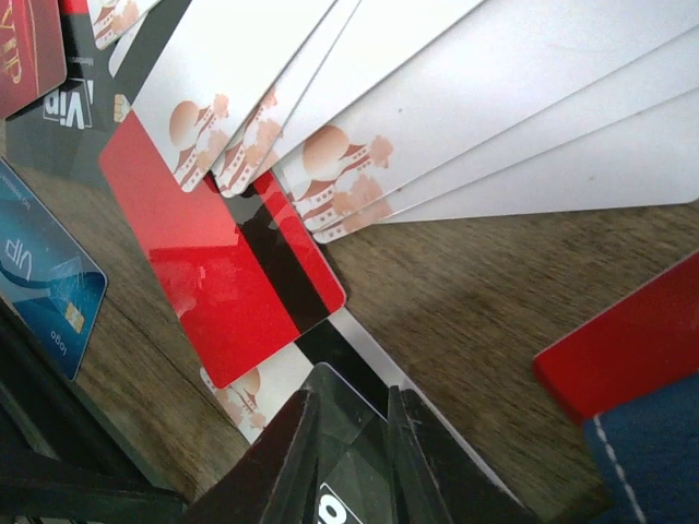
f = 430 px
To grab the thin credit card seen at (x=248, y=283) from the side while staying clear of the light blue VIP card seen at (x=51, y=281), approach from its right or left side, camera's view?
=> Right.
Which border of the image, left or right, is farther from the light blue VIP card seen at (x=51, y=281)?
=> Right.
